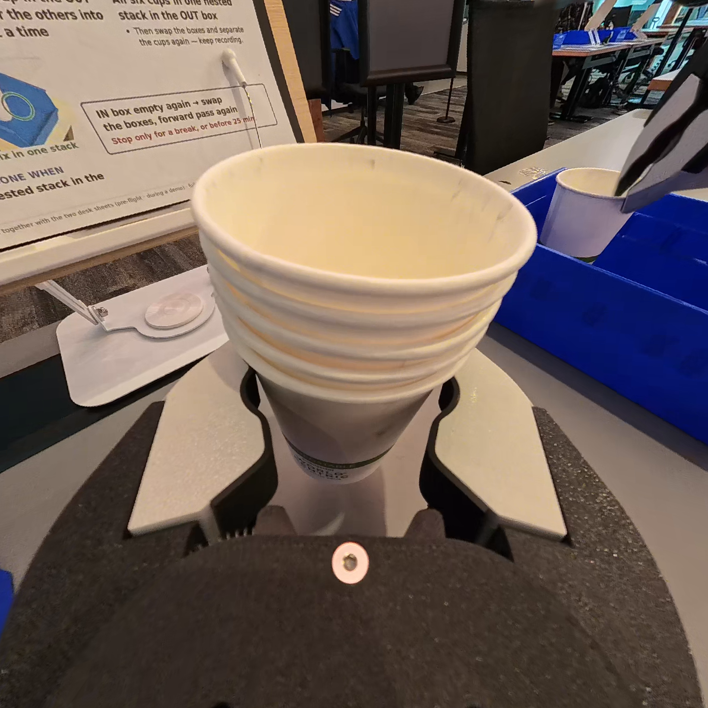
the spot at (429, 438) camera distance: 77 millimeters
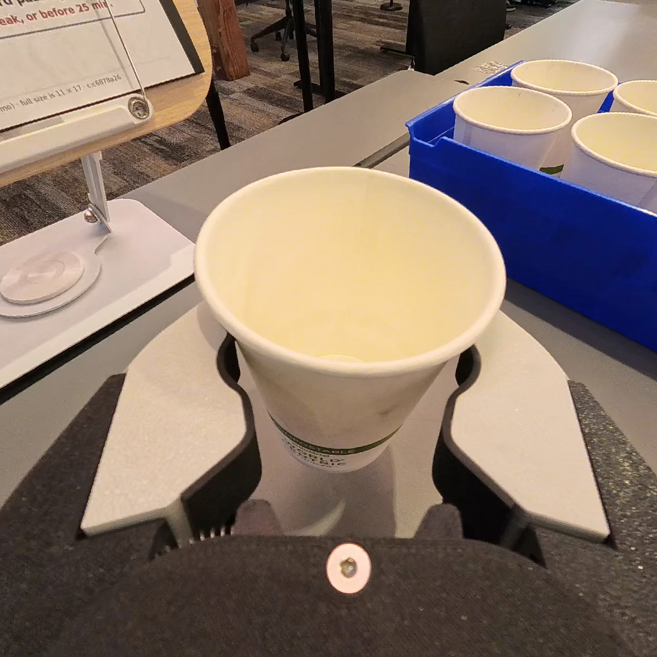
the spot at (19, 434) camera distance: 248 millimeters
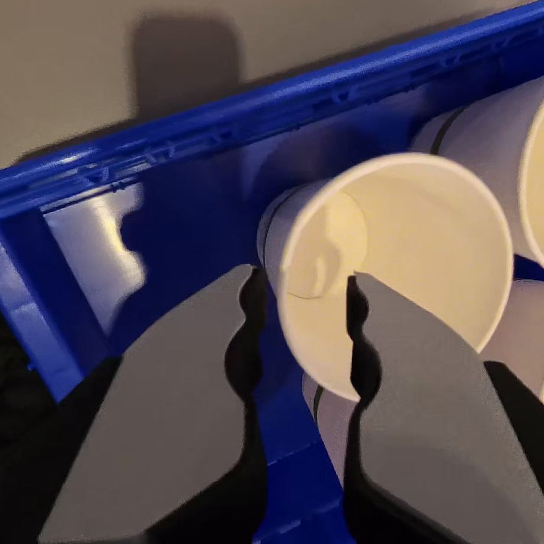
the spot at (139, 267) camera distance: 250 millimeters
